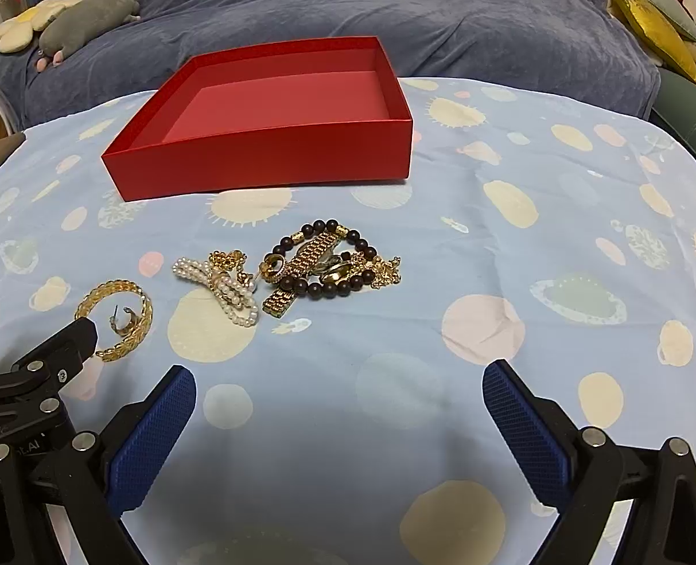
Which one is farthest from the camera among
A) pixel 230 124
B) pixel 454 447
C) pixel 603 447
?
pixel 230 124

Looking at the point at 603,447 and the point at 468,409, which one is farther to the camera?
the point at 468,409

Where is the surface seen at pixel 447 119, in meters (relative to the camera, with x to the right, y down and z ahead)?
(0.102, -0.163, 0.320)

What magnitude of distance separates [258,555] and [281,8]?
1.010 meters

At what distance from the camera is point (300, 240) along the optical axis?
8.70 inches

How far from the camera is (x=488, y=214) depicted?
0.770 ft

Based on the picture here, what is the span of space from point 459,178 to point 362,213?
3.48 inches

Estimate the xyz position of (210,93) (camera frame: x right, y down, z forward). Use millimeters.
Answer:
(-172, -235, 371)

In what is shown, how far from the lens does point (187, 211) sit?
0.242m

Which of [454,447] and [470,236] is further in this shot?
[470,236]

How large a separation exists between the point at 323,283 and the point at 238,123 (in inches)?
8.83

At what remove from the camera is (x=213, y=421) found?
15.3cm

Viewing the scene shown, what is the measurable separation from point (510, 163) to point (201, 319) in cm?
27.3

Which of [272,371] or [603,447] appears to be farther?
[272,371]

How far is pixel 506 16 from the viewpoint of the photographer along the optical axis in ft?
2.249

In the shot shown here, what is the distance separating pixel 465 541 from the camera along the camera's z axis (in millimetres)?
118

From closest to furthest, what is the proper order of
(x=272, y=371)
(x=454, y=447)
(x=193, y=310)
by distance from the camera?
(x=454, y=447), (x=272, y=371), (x=193, y=310)

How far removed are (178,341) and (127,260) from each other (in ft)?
0.281

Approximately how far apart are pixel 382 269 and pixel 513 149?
0.196 meters

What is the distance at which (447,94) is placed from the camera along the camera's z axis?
0.360m

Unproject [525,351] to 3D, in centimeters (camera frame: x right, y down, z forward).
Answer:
(9.7, 3.9, 17.3)

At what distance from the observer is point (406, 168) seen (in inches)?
9.50

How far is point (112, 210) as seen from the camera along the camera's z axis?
248 mm
